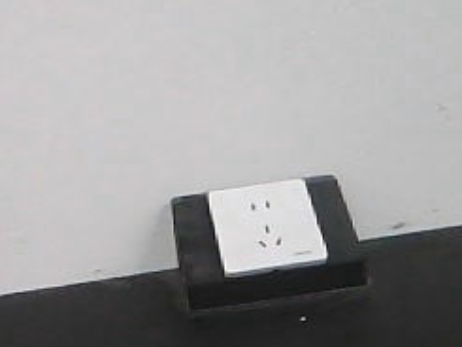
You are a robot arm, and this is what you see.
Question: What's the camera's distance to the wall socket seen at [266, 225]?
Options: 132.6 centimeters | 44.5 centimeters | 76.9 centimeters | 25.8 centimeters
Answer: 76.9 centimeters

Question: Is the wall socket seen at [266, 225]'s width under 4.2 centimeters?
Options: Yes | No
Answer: No

